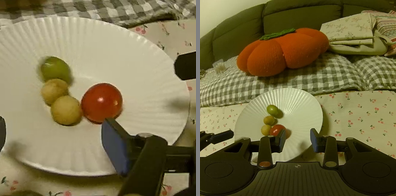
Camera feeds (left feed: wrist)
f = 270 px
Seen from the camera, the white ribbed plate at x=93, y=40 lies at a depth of 12.2 in.
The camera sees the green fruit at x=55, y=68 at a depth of 10.3 in.
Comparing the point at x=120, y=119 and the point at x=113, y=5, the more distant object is the point at x=113, y=5.
